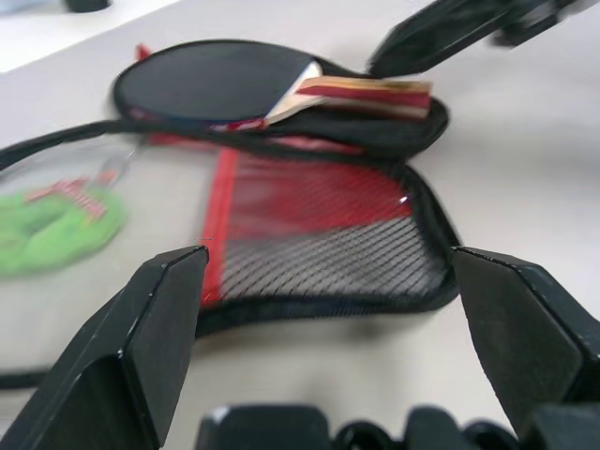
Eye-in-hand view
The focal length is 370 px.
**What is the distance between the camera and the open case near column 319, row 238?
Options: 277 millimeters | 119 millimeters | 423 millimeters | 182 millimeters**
182 millimeters

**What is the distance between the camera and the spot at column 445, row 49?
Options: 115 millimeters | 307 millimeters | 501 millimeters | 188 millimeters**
188 millimeters

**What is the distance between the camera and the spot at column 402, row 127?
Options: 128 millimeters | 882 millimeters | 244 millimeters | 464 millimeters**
244 millimeters

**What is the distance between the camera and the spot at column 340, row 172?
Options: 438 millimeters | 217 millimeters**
217 millimeters

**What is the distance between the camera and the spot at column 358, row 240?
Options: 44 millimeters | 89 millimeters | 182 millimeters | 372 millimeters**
182 millimeters

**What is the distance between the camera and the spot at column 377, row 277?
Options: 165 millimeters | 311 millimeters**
165 millimeters

